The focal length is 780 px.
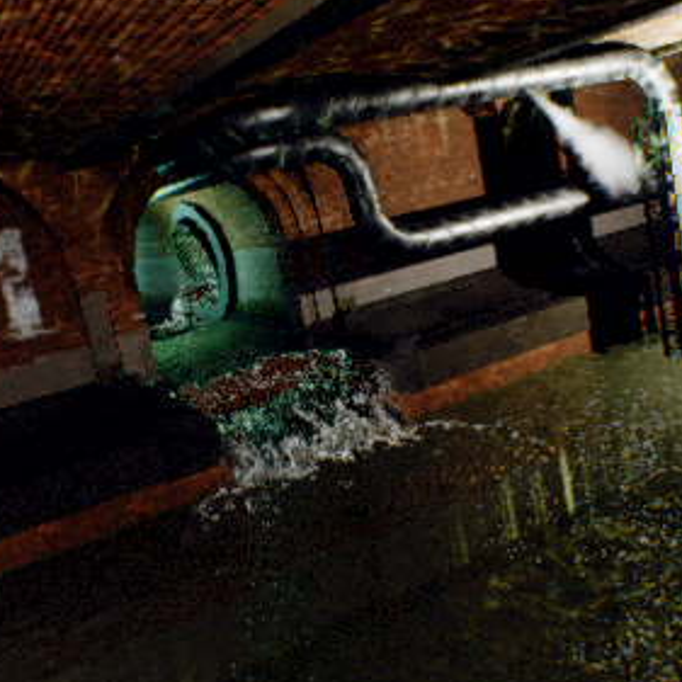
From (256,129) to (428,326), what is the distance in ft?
21.2

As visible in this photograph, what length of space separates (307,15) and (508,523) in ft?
41.9

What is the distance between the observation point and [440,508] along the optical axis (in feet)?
48.9

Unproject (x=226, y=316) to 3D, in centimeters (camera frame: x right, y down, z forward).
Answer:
(-317, -69, 2083)

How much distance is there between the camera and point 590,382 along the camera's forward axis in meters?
16.7

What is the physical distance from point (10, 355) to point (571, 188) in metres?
11.1

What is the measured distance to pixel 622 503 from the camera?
56.0 feet

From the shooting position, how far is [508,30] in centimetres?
923

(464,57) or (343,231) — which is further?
(343,231)

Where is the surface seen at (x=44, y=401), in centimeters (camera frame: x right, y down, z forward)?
(-515, 103, 1305)

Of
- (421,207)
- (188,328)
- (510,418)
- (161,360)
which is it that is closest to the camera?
(510,418)

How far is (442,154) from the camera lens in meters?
17.1

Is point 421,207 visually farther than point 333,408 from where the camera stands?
Yes

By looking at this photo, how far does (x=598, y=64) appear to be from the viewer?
13.1m

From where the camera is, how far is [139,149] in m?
12.4

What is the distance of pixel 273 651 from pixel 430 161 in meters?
10.3

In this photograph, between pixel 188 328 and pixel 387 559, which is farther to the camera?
pixel 188 328

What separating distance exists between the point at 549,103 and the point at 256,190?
712 centimetres

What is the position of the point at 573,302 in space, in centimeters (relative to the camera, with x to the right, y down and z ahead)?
(463, -83, 1621)

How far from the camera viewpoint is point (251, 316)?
64.0 feet

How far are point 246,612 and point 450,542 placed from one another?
4242 mm

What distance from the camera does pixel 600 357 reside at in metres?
16.8

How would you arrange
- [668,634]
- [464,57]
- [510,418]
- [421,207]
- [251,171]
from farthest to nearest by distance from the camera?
[421,207], [510,418], [668,634], [251,171], [464,57]
